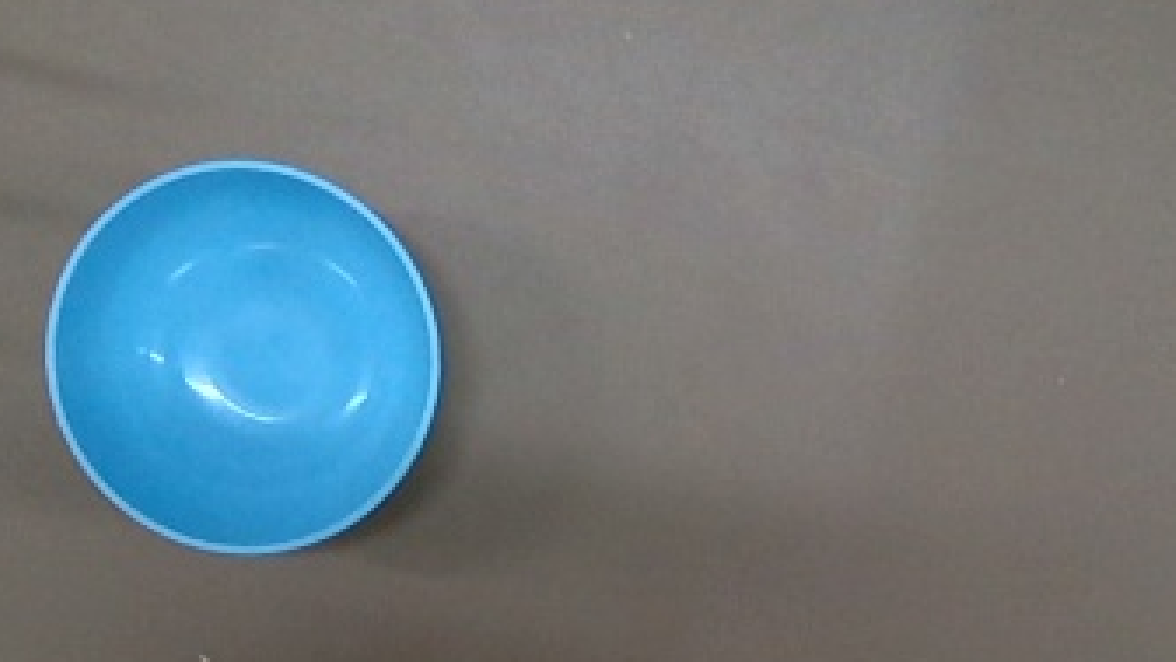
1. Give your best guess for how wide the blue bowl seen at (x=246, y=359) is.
approx. 13.7 centimetres
